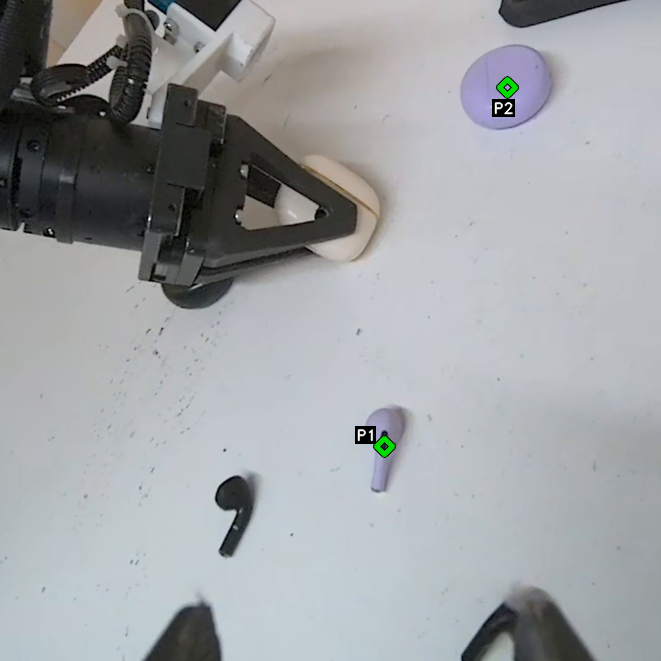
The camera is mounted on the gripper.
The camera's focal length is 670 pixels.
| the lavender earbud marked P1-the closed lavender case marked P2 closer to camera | The lavender earbud. |
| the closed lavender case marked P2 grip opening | 5 cm. |
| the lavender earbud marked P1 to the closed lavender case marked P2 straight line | 19 cm. |
